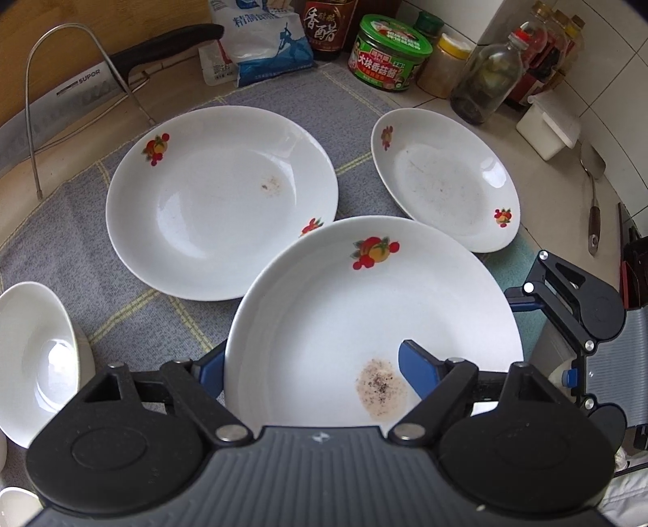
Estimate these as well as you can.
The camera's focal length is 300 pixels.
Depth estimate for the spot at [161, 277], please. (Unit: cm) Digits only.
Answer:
18.0
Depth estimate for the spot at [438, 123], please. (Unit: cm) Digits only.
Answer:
30.5
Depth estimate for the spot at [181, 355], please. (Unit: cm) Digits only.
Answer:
18.9
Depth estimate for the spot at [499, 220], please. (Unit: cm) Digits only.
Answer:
28.0
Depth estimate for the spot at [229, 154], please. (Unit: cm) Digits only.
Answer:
24.9
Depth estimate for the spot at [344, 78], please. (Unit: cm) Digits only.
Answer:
34.4
